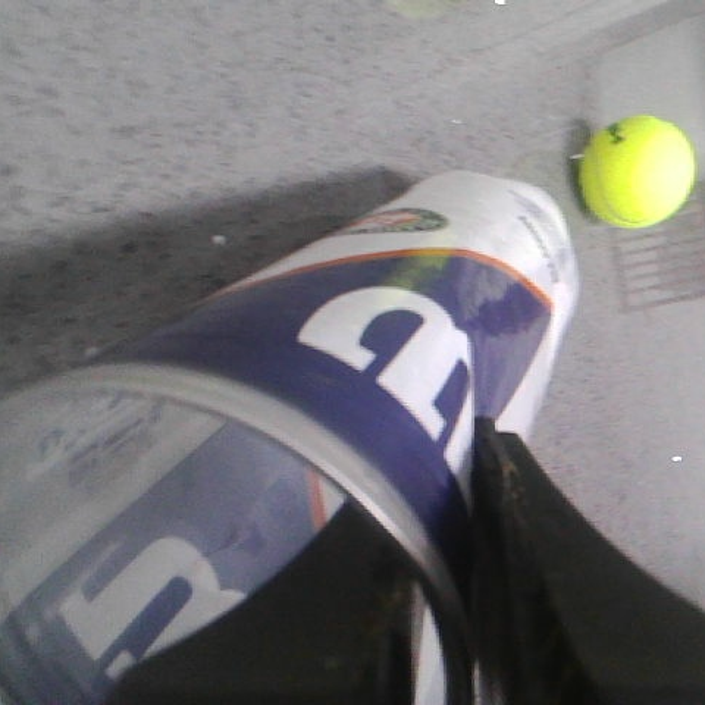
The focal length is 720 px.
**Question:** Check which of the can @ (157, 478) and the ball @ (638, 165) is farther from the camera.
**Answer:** The ball lies farther out.

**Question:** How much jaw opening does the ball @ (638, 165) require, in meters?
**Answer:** The ball @ (638, 165): about 0.065 m.

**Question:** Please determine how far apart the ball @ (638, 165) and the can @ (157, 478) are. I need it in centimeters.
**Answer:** 33.4 cm or so.

